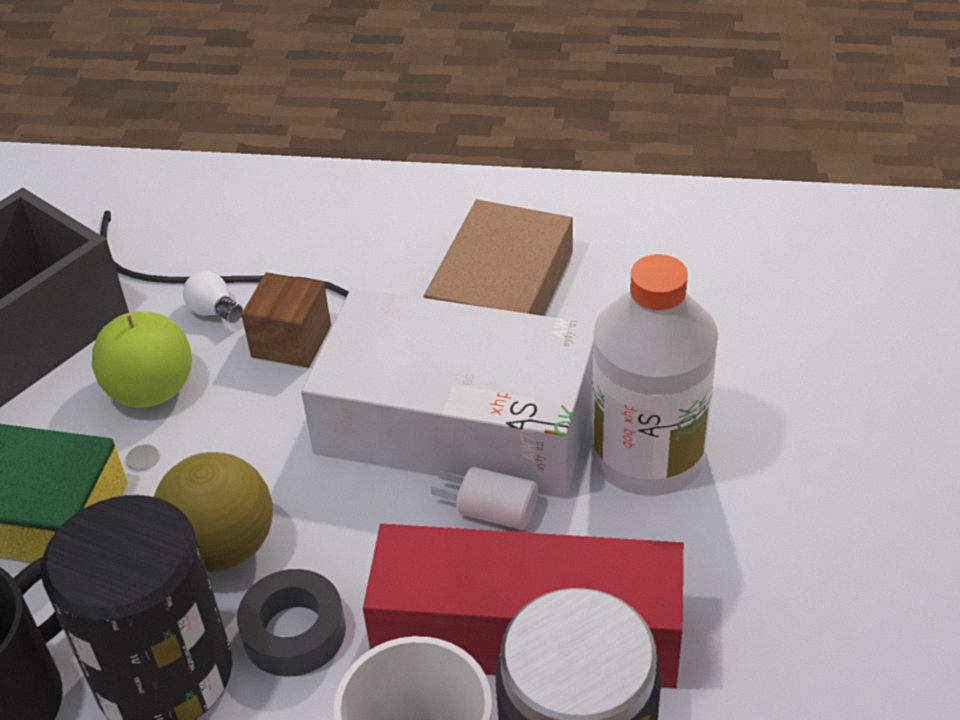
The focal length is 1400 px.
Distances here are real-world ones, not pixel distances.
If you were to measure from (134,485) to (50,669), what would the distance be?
14.5 cm

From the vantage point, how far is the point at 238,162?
105.9cm

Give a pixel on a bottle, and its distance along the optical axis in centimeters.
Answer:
(652, 381), 74.7 centimeters

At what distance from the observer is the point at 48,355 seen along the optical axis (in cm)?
90.2

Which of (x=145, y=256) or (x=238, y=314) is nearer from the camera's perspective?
(x=238, y=314)

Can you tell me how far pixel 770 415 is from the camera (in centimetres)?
85.5

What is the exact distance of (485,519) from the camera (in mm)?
799

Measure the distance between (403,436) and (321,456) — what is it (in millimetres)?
63

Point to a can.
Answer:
[138,609]

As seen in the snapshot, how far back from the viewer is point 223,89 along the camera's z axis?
2.352 metres

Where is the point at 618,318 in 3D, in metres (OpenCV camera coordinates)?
(0.075, -0.022, 0.753)

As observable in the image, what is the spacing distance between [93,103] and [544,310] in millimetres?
1625

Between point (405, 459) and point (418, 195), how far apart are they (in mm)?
263

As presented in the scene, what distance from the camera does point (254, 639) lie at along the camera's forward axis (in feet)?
2.413

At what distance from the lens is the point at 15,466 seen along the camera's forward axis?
800 millimetres

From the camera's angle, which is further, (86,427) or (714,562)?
(86,427)

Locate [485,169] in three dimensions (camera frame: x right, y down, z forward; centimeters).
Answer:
(0.4, -14.2, 103.9)

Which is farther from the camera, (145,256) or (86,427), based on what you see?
(145,256)

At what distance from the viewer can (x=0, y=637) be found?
0.754 meters
